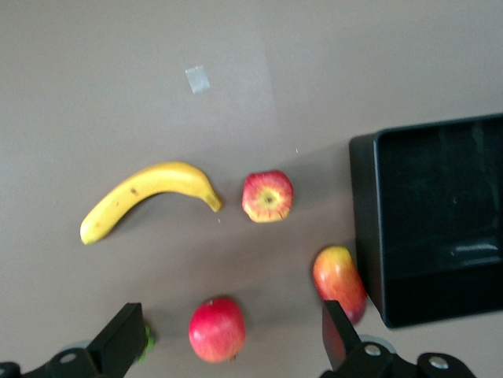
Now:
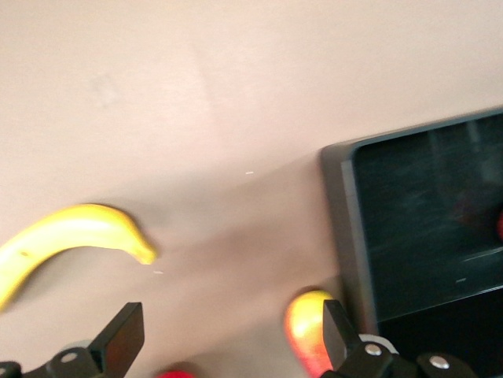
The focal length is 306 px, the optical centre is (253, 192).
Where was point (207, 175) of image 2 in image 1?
[265, 149]
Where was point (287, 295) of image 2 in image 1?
[316, 249]
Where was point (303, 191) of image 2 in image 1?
[335, 169]
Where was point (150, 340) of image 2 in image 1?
[206, 273]
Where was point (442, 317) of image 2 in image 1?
[435, 280]
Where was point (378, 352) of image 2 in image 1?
on the gripper
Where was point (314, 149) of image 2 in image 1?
[346, 138]
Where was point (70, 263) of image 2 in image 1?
[156, 206]
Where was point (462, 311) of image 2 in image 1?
[451, 277]
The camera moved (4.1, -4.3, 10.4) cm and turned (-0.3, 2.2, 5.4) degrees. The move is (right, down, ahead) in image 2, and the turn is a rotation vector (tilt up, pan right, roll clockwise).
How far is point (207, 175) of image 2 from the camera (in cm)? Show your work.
Same point in image 1: (265, 149)
Lens distortion: small
Corrected for the turn = (265, 149) rotated by (0.3, -2.2, -5.4) degrees = (249, 147)
Shift in x = 249 - 207 = 42 px
Pixels from centre = 249 - 253 = -4 px
Depth = (focal length * move right - pixels from centre * move ahead) / shift = (306 * 4.1 - (-4) * 10.4) / 42 = (1254.6 - (-41.6)) / 42 = 1296.2 / 42 = 30.9 cm
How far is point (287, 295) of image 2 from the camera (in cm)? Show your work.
Same point in image 1: (316, 249)
Lens distortion: small
Corrected for the turn = (316, 249) rotated by (0.3, -2.2, -5.4) degrees = (309, 241)
Shift in y = 241 - 295 = -54 px
Pixels from centre = 241 - 192 = 49 px
Depth = (focal length * move down - pixels from centre * move ahead) / shift = (306 * (-4.3) - 49 * 10.4) / (-54) = (-1315.8 - 509.6) / (-54) = -1825.4 / (-54) = 33.8 cm
